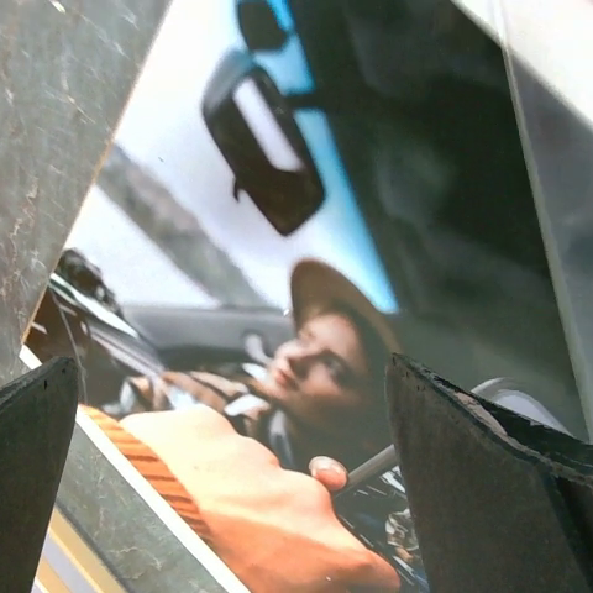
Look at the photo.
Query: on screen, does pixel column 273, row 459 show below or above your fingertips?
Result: below
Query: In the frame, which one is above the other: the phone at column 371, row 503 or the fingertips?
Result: the fingertips
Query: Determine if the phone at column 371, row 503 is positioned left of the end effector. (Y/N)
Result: N
